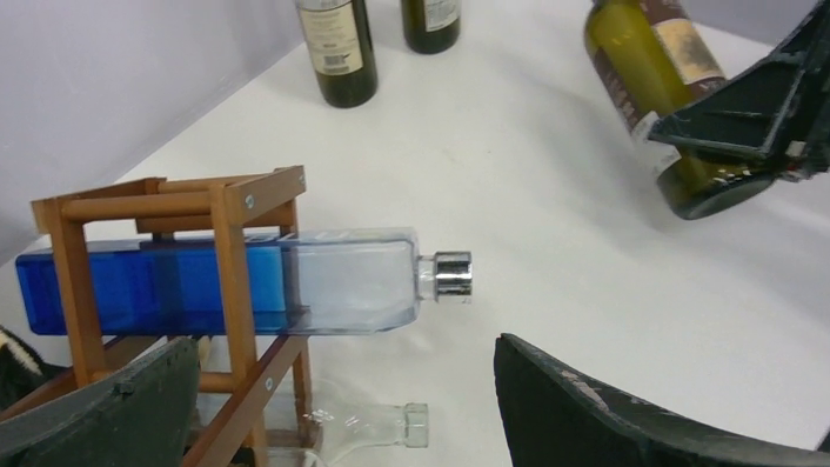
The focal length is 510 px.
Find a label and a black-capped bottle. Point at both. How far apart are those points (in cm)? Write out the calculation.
Label: pixel (327, 40), depth ≈ 54.9 cm
Black-capped bottle: pixel (352, 82), depth ≈ 59.8 cm
Offset across the image ≈ 3.8 cm
Depth offset = 59.8 − 54.9 = 4.9 cm
Distance = √(offset across the image² + depth offset²) = √(3.8² + 4.9²) = 6.2 cm
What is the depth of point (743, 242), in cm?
44.5
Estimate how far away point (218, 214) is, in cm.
26.3
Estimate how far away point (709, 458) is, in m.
0.06
